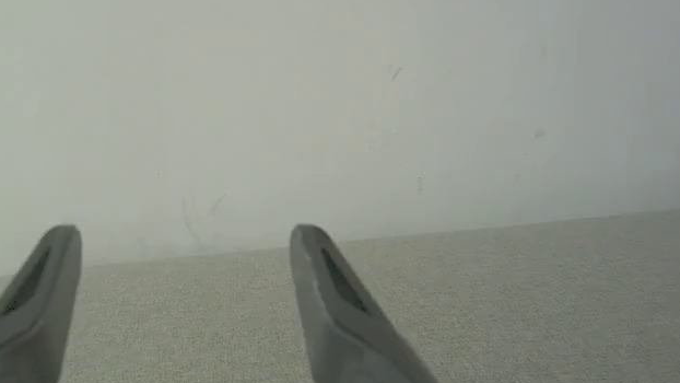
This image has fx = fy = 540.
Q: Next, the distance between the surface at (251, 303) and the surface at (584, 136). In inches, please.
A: 17.5 inches
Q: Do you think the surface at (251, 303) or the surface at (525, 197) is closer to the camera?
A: The surface at (251, 303)
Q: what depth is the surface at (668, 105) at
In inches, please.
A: 26.1 inches
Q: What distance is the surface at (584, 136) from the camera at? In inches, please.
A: 25.9 inches
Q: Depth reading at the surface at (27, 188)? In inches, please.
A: 21.7 inches
